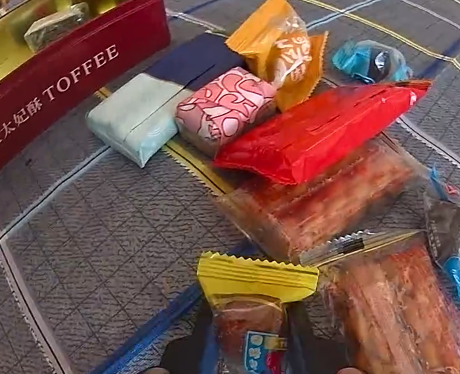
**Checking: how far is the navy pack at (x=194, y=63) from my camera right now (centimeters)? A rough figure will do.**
21cm.

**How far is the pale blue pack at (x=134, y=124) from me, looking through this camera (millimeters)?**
Close to 175mm.

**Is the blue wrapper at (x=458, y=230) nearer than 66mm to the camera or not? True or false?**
false

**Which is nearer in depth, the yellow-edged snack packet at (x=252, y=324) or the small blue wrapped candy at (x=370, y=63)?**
Going with the yellow-edged snack packet.

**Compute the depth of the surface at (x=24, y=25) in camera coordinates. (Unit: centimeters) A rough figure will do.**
It's 29cm away.

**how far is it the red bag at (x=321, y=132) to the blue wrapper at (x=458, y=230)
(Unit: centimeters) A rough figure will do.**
roughly 7cm

